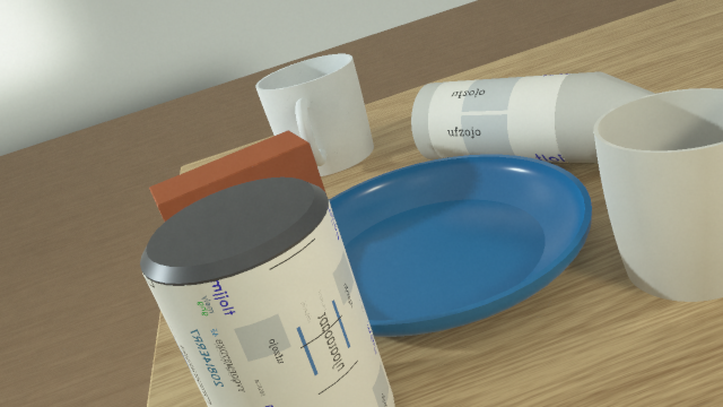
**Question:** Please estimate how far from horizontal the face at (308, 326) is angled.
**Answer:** 90 deg.

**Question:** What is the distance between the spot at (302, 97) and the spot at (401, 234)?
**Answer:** 168 millimeters.

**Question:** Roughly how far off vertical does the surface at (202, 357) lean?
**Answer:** 0 deg.

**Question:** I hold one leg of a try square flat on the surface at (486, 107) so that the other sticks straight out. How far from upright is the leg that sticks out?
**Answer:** 50 deg.

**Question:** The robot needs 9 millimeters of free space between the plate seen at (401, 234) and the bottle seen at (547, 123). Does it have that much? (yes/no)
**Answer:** Yes.

